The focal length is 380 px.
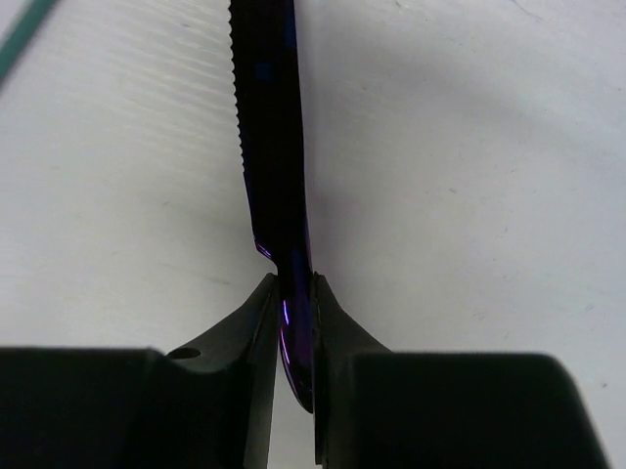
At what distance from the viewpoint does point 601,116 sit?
0.126m

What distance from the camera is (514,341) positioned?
18.2 centimetres

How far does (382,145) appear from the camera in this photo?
133mm

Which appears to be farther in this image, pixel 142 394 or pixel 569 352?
pixel 569 352

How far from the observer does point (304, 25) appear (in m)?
0.114

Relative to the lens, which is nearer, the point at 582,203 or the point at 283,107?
the point at 283,107

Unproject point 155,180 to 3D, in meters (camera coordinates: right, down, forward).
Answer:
(-0.059, -0.022, 0.142)

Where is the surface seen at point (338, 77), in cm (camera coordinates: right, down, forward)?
(0.8, -5.2, 12.1)

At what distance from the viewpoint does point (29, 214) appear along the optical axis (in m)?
0.151

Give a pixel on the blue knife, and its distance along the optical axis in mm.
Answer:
(269, 147), 126 mm

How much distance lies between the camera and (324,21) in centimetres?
11.3

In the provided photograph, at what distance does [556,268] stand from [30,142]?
20.9 cm

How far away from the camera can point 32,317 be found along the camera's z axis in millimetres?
182

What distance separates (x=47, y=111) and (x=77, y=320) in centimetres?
10.1

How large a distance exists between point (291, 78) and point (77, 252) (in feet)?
0.383

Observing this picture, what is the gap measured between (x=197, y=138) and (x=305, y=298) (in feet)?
0.234

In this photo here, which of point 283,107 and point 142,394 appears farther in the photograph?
point 283,107

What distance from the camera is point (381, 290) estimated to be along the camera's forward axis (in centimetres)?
16.8
